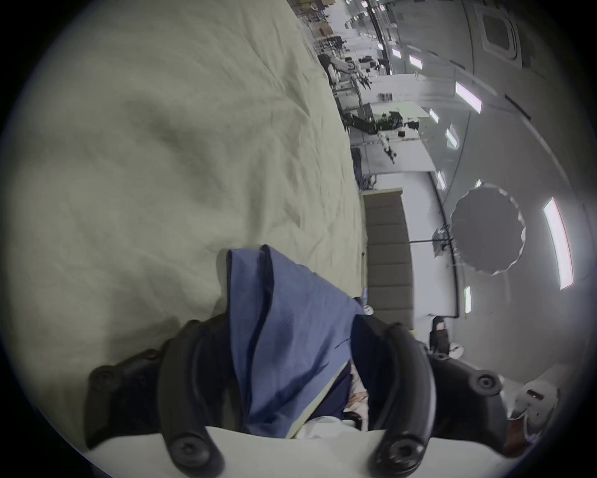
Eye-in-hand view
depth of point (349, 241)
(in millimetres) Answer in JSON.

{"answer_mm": 575}

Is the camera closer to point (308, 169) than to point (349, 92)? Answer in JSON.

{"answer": true}

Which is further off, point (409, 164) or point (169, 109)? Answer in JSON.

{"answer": "point (409, 164)"}

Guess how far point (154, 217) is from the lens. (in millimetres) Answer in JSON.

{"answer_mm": 66}

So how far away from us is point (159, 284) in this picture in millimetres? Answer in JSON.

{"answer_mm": 67}

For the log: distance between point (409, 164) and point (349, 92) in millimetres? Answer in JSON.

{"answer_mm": 2064}

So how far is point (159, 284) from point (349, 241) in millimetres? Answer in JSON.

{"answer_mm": 562}

